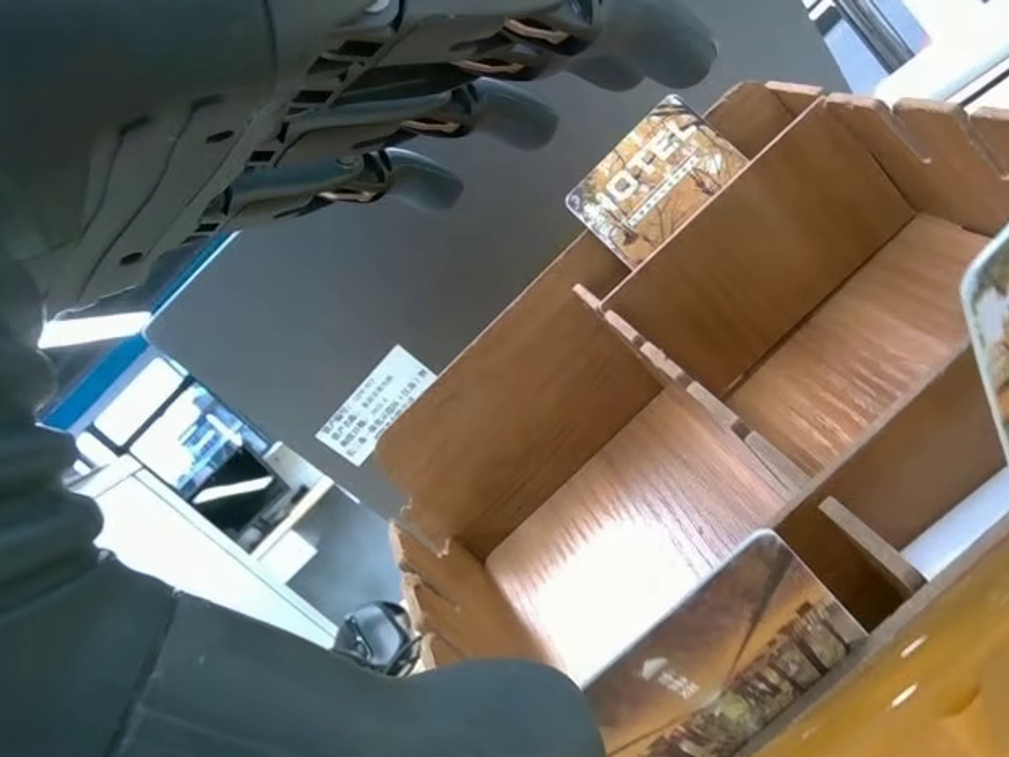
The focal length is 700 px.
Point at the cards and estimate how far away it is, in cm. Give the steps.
Pixel: (656, 182)
Endpoints: (598, 237), (708, 127)
Size in pixels = √((708 − 598)² + (237 − 127)²) = 156 px
Real size ≈ 5.2 cm
Distance from the camera = focal length × real size ÷ size in pixels = 700 × 5.2 ÷ 156 = 23.3 cm
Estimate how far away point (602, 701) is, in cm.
10.3
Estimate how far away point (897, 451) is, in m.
0.137
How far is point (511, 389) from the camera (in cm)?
24.8
